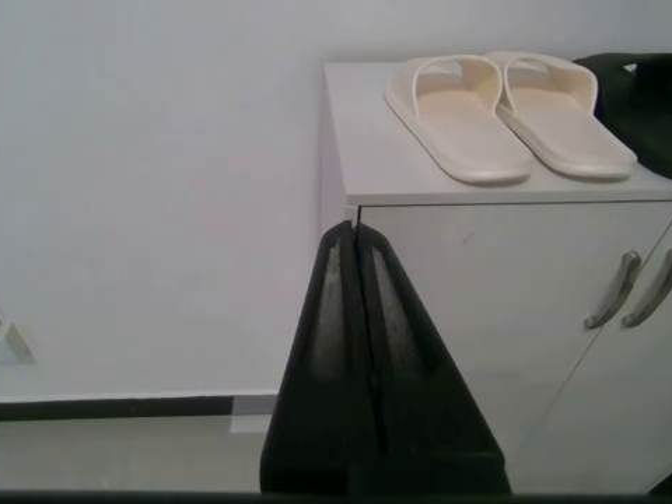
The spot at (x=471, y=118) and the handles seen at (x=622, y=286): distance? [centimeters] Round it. 17
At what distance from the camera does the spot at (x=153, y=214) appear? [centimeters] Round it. 56
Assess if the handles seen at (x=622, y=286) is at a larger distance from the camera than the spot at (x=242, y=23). No.
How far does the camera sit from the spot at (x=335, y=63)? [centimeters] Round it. 46
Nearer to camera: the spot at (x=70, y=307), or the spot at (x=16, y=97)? spot at (x=16, y=97)
